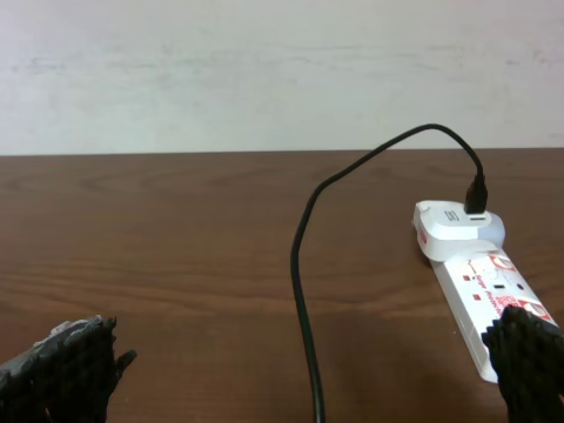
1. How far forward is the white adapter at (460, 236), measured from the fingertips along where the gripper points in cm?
22 cm
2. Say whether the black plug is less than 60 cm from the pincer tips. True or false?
true
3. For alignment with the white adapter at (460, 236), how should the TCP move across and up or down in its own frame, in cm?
14 cm to the right and 9 cm down
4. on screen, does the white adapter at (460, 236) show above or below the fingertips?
above
